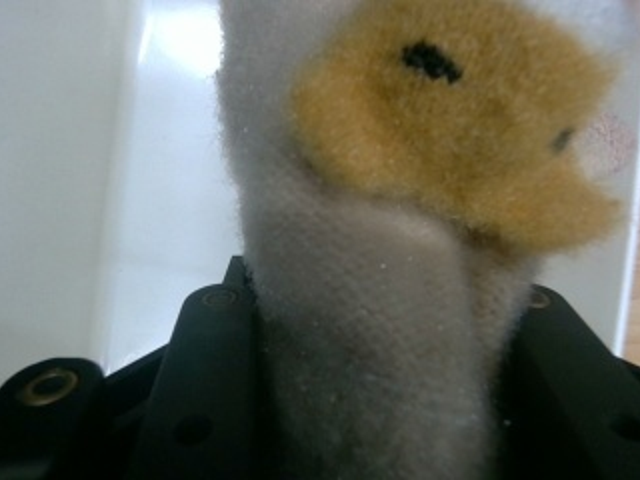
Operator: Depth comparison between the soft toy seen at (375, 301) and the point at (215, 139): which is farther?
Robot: The point at (215, 139).
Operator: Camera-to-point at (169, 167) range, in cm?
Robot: 20.2cm.
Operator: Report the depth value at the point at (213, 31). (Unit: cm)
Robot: 20.4cm.
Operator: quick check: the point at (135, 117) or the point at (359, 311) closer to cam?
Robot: The point at (359, 311).
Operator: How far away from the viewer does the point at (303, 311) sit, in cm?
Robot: 6.7cm.
